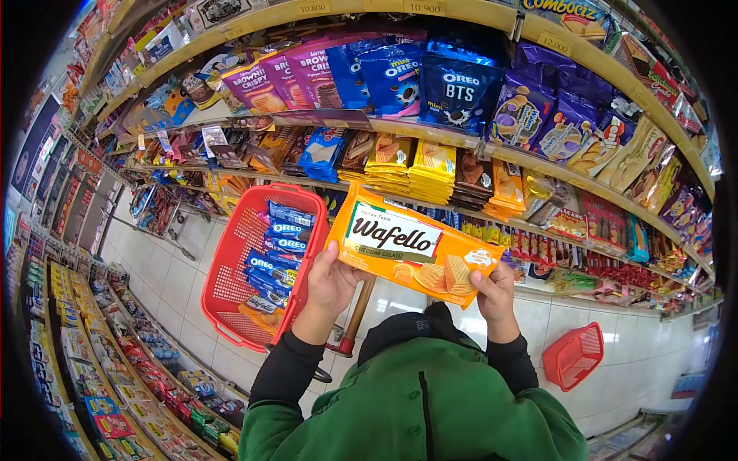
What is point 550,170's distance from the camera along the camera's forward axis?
34.9cm

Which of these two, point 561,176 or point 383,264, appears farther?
point 561,176

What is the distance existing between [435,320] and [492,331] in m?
0.16

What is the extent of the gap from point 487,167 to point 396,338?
41.9 cm

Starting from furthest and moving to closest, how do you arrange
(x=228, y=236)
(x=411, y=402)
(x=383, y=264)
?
1. (x=228, y=236)
2. (x=383, y=264)
3. (x=411, y=402)

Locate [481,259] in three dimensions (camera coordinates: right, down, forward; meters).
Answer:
(0.133, 0.030, 0.256)

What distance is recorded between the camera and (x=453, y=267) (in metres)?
0.26

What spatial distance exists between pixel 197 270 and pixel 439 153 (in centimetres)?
156.5

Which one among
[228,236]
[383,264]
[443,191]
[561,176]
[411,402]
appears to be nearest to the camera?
[411,402]

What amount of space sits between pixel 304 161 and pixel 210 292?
1.384 feet

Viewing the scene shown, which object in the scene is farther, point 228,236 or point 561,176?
point 228,236

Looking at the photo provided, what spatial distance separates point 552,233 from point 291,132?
850 millimetres

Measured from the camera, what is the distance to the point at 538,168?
1.171 feet

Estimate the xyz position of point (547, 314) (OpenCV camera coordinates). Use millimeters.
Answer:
(991, 448, 976)

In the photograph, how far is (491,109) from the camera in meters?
0.33

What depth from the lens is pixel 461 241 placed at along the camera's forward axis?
9.95 inches

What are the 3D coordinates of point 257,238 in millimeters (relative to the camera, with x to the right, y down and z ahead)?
(-334, 14, 654)

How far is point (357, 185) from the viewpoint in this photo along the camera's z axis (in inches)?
9.74

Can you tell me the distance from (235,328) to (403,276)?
455 millimetres

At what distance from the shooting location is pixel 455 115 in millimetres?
338

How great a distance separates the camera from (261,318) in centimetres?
56.2

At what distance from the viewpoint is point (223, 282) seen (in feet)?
1.81

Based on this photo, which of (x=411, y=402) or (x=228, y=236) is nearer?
(x=411, y=402)
